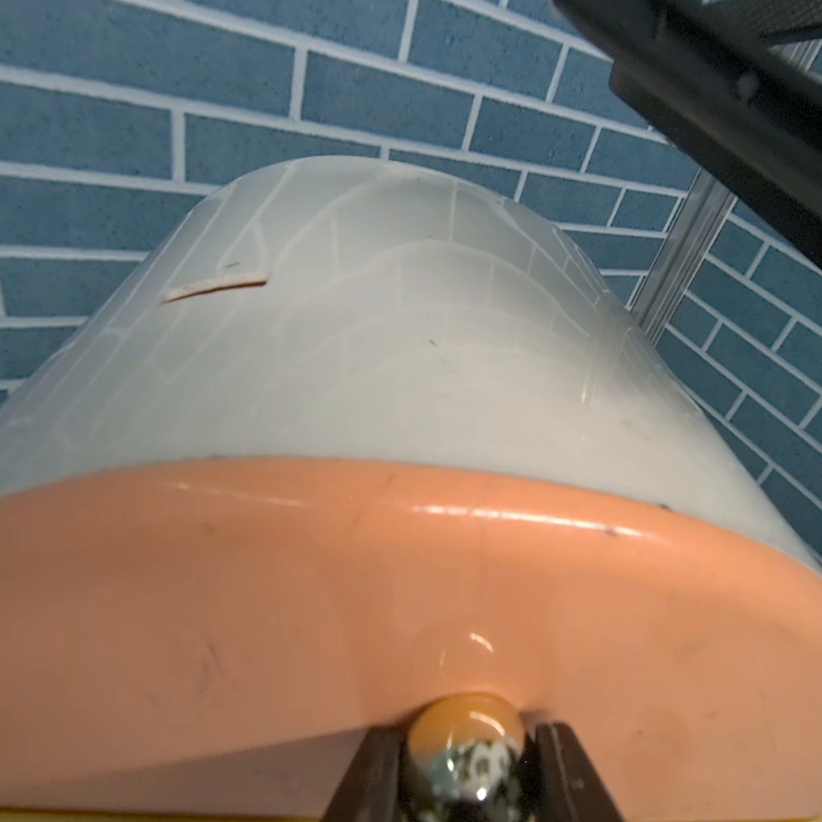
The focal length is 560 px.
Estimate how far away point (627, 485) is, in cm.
8.7
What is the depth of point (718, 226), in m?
0.599
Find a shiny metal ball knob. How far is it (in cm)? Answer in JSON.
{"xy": [467, 794], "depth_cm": 8.1}
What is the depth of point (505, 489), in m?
0.077
